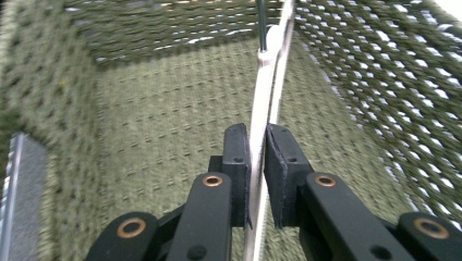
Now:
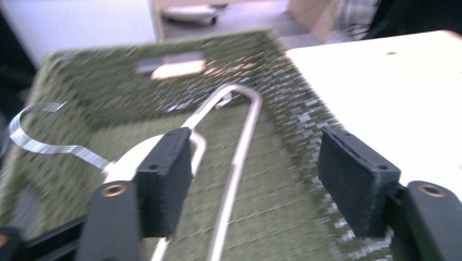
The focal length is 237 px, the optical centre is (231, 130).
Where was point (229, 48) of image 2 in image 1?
out of view
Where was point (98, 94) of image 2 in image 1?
[101, 18]
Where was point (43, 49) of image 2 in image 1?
out of view
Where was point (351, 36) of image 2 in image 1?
out of view
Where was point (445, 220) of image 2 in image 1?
on the gripper
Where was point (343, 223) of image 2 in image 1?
[436, 170]
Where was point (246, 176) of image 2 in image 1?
[295, 119]
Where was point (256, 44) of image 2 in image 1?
out of view
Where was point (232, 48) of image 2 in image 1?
out of view
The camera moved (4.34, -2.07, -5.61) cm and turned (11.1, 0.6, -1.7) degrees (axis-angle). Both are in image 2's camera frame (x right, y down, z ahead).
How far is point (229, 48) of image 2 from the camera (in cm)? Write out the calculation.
In image 1: out of view, so can't triangulate
Depth by eye ≈ 31.0 cm
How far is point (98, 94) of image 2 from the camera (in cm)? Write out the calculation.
In image 1: (101, 18)
Lens distortion: small
With the camera's turn undone = (101, 18) rotated by (-11.1, -0.6, 1.7) degrees = (109, 66)
Parallax in y = 66 - 94 = -28 px
Pixels from centre = 66 - 130 = -64 px
Depth = (focal length · move down - pixels from centre · move ahead) / parallax = (237 · (-2.07) - (-64) · (-5.61)) / (-28) = (-490.59 - 359.04) / (-28) = -849.63 / (-28) = 30.3 cm
